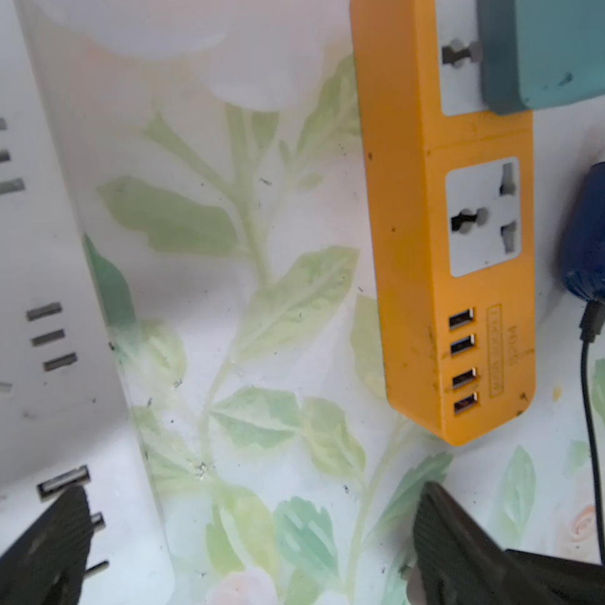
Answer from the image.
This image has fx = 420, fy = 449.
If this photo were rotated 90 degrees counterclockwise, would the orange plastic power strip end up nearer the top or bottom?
top

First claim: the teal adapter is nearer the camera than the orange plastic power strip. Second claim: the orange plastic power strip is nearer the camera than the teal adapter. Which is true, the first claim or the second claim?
the first claim

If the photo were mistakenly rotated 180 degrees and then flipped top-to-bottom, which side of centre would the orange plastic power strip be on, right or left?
left

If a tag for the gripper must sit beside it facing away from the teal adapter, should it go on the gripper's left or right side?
left

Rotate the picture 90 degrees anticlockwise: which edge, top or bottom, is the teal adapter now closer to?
top

